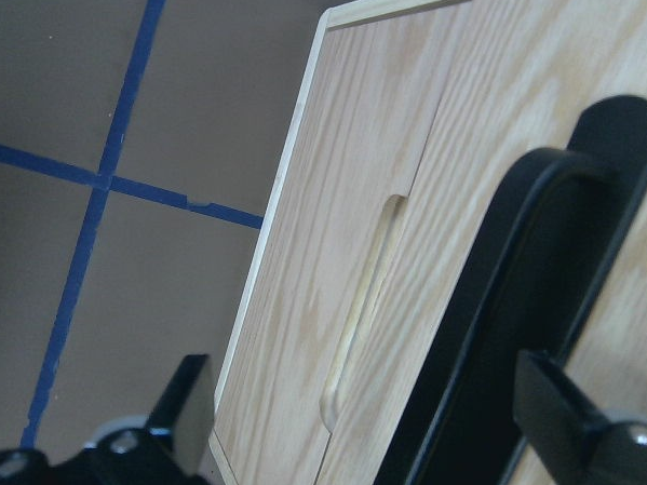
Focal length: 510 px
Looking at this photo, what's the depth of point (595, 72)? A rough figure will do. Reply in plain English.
That's 158 mm.
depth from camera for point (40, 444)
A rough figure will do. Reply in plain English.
About 354 mm.
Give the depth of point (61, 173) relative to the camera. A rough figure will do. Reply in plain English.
313 mm.
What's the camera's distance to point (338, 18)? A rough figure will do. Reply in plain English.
It's 330 mm away.
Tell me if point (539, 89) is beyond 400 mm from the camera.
No
